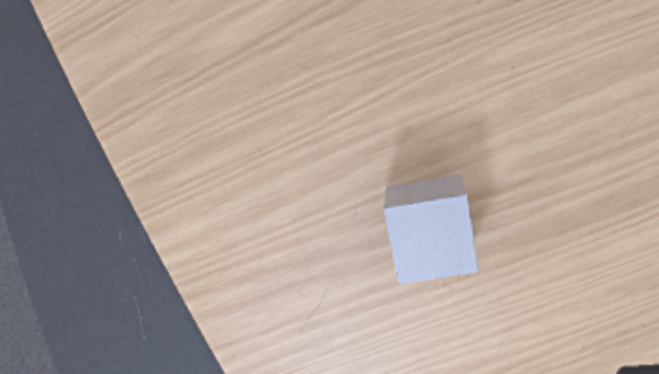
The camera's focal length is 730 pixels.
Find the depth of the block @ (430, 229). 34.0 centimetres.
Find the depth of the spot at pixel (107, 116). 38.3 centimetres.
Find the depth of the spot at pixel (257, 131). 37.7 centimetres.
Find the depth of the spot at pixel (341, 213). 38.4 centimetres.
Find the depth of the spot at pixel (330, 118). 37.1 centimetres.
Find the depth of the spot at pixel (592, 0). 34.1 centimetres.
